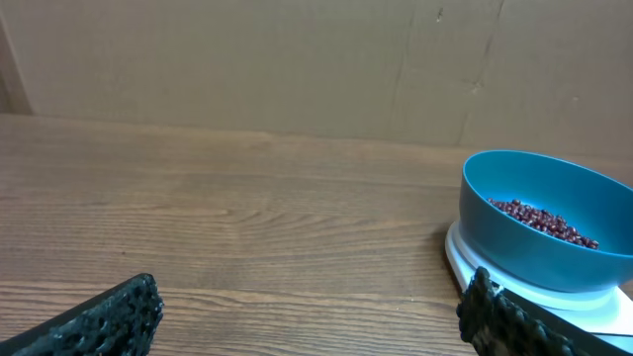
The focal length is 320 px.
how far left or right do the fingers have to go to be in line with the scale near (598, 311) Answer: Right 9.7 inches.
The bowl near (552, 184): nearer than 10 inches to the end effector's fingertips? (yes/no) Answer: No.
How far is it, along the gripper's heading, from the fingertips to the scale near (598, 311)? Answer: Roughly 5.1 inches.
